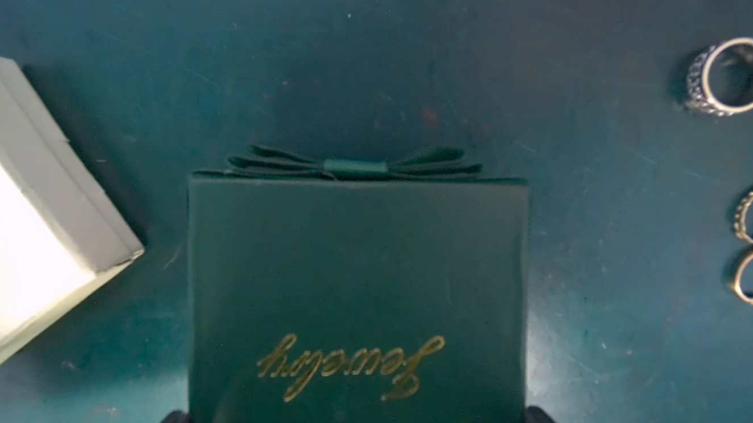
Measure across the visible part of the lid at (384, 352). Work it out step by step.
Real size ~ 7.9 cm
Edge pixels: (191, 352), (525, 353)
Size in pixels = sqrt((525 - 191)**2 + (353 - 352)**2) = 334 px
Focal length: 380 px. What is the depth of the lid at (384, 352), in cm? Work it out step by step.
Depth = focal length * real size / size in pixels = 380 * 7.9 / 334 = 9.0 cm
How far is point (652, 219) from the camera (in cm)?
13.7
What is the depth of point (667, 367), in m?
0.142
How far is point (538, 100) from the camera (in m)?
0.135
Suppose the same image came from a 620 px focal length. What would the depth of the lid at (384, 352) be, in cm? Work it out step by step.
Depth = focal length * real size / size in pixels = 620 * 7.9 / 334 = 14.7 cm
